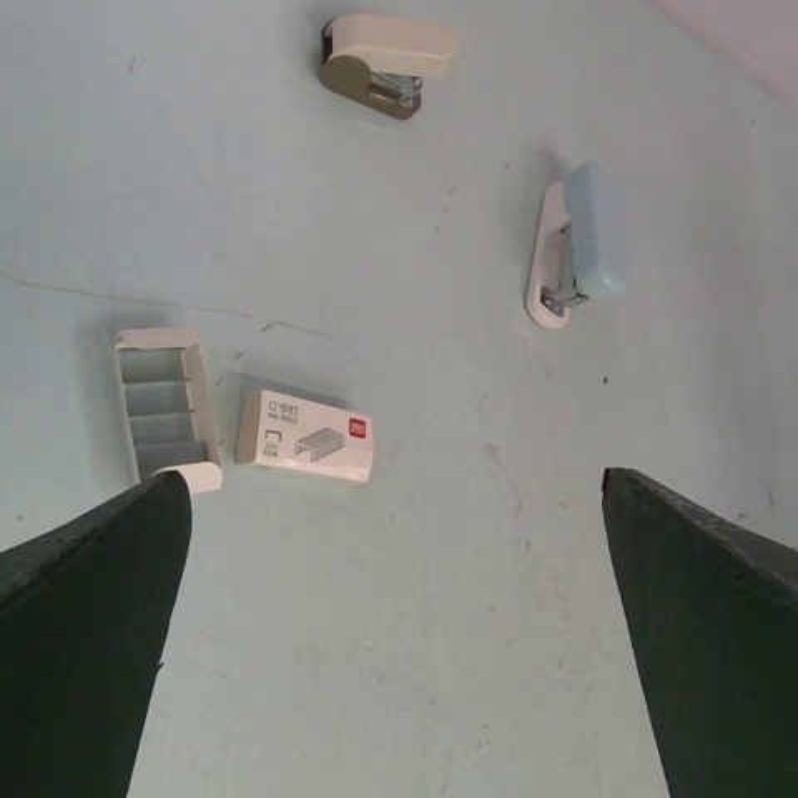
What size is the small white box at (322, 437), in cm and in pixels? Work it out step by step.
Physical size: about 5.8 cm
Endpoints: (241, 424), (373, 446)
Size in pixels = sqrt((373 - 241)^2 + (446 - 424)^2) = 134 px
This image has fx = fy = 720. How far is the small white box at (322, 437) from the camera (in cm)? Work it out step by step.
Distance = focal length * physical size / size in pixels = 720 * 5.8 / 134 = 31.2 cm
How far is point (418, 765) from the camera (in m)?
0.306
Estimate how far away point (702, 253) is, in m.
0.570
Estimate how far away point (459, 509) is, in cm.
35.5
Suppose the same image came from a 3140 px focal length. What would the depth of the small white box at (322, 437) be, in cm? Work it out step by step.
Distance = focal length * physical size / size in pixels = 3140 * 5.8 / 134 = 135.9 cm
